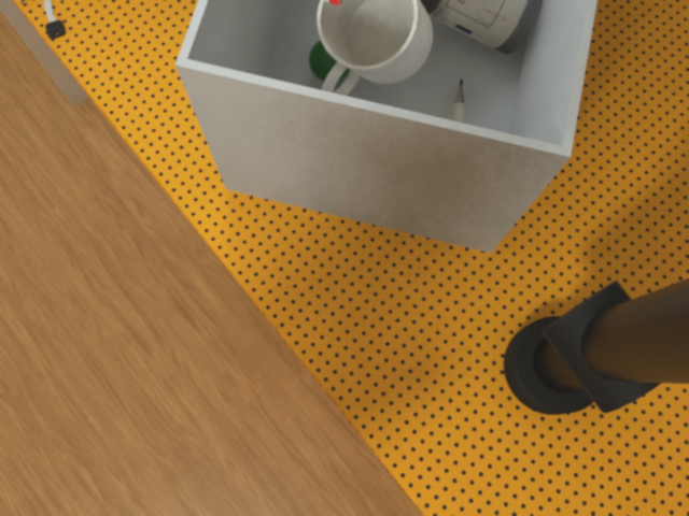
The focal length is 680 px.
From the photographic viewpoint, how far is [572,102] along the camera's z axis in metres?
0.437

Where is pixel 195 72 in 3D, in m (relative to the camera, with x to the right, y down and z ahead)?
(-0.097, -0.121, 0.442)

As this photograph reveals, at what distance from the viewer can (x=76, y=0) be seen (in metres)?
0.704

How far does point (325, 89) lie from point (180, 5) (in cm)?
22.8

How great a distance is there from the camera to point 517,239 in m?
0.643

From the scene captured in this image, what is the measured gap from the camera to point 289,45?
0.691 meters

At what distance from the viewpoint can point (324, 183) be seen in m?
0.572

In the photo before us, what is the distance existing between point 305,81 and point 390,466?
379mm

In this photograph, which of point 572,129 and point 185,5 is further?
point 185,5

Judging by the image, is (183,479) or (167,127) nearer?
(167,127)

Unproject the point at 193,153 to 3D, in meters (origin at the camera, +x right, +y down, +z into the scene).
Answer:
(-0.148, -0.102, 0.660)

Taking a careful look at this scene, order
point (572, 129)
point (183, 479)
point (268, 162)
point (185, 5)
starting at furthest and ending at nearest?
point (183, 479), point (185, 5), point (268, 162), point (572, 129)

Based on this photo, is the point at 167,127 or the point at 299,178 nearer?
the point at 299,178

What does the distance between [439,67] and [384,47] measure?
8.0cm

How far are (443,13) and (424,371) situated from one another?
1.097ft

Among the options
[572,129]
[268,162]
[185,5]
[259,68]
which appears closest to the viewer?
[572,129]

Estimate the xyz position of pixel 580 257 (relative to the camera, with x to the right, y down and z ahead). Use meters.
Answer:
(0.223, -0.001, 0.639)

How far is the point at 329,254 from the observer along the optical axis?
63.5 centimetres

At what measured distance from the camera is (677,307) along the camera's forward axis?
0.911 ft

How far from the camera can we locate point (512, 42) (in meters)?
0.649

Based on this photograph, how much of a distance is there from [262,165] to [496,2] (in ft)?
0.883

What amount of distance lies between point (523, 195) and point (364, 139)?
0.412 ft

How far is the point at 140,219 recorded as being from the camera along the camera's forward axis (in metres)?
1.456
